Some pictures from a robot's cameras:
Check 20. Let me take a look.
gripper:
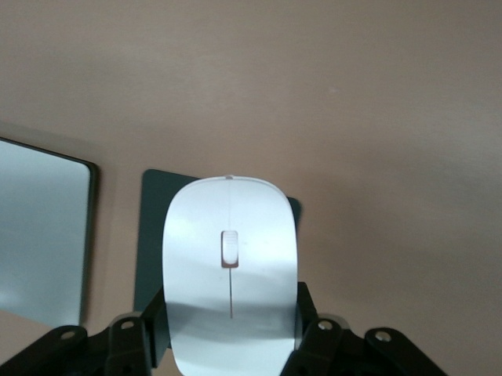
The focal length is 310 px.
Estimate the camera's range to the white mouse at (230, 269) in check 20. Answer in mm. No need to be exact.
125

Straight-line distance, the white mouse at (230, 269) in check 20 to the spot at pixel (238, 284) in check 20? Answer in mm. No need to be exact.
7

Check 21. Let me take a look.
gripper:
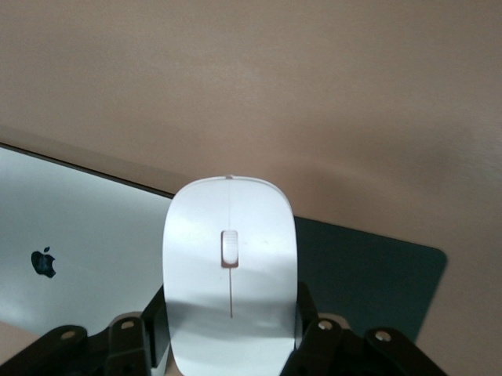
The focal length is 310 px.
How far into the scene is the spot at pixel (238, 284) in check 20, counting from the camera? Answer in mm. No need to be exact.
126

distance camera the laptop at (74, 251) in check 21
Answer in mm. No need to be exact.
302

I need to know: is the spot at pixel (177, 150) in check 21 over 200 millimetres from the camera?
Yes

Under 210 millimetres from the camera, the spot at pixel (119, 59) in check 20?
No

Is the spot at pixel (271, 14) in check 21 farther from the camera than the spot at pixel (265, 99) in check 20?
No

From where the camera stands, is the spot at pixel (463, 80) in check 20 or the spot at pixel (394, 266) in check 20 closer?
spot at pixel (463, 80) in check 20

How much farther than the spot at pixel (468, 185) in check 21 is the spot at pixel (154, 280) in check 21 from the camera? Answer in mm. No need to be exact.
64

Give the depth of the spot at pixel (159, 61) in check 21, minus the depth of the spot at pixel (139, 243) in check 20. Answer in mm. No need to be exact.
-76

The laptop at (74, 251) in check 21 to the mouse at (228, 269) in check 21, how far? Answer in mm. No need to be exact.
247

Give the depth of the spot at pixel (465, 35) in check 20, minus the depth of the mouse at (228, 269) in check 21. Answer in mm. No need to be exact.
110

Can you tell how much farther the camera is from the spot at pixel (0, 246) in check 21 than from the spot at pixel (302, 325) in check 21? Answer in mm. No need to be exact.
199

